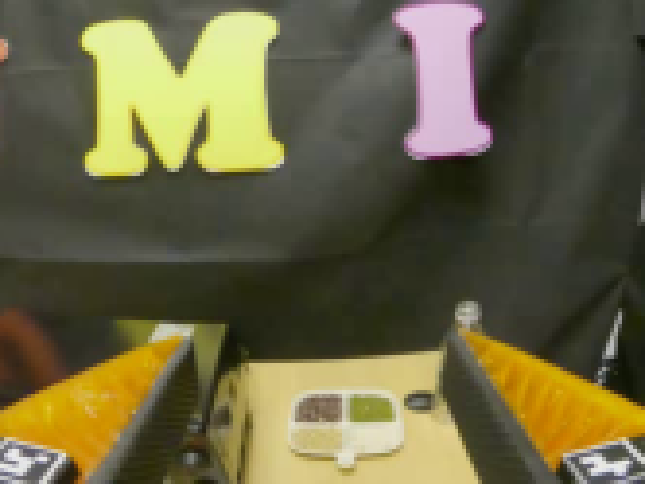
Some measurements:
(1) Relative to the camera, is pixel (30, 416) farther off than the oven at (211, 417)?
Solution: No.
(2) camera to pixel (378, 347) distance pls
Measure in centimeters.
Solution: 94.8 centimetres, roughly.
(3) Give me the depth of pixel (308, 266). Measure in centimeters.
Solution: The camera is 87.7 centimetres from pixel (308, 266).
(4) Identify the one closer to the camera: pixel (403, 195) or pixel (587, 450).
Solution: It's pixel (587, 450).
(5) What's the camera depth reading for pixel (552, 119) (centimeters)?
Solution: Pixel (552, 119) sits about 85.4 centimetres away.
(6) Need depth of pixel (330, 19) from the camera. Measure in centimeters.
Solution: Looks like 77.9 centimetres.
